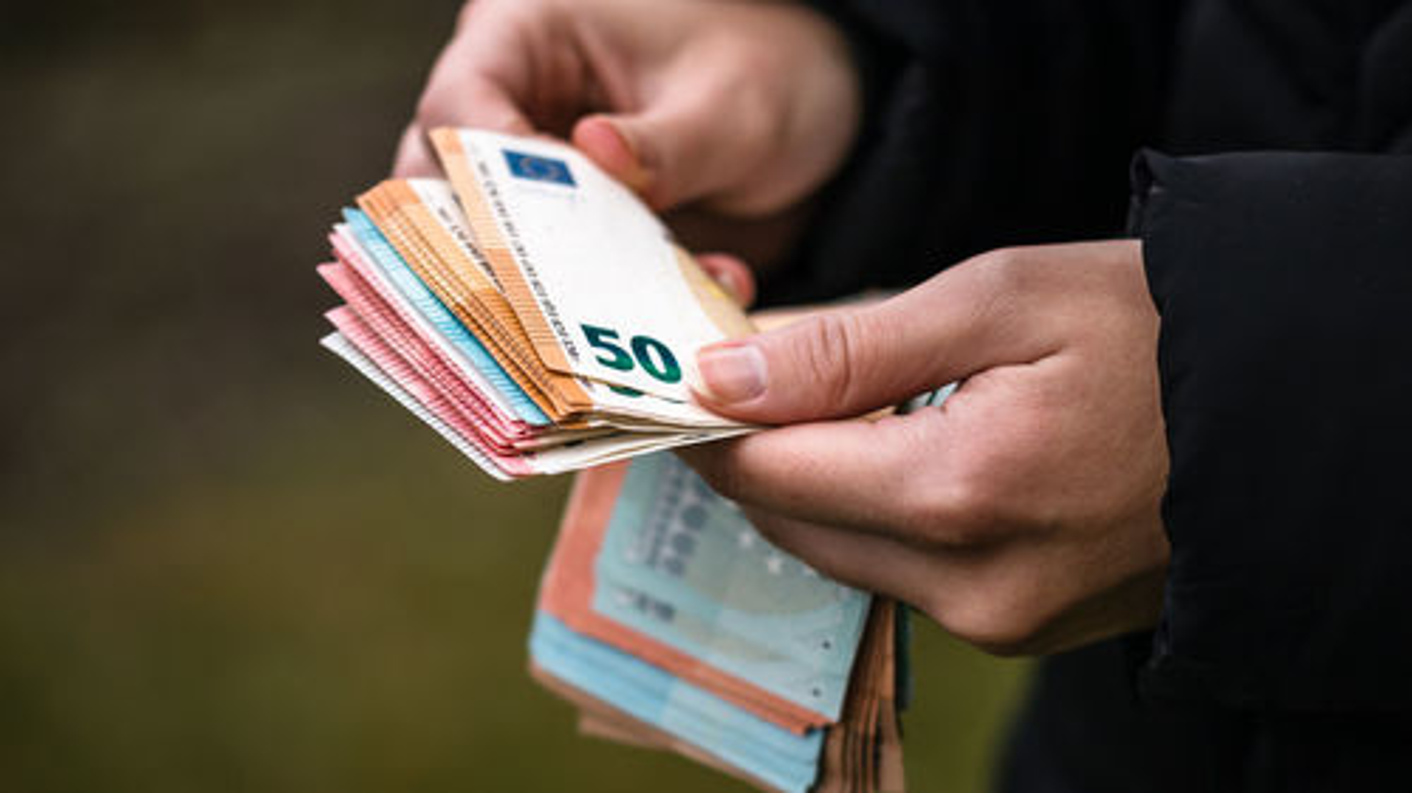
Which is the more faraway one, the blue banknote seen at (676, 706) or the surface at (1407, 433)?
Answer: blue banknote seen at (676, 706)
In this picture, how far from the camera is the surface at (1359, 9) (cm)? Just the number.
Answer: 36.6
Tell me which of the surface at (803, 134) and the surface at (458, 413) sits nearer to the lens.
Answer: surface at (458, 413)
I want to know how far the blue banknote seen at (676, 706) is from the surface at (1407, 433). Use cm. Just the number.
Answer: 17.6
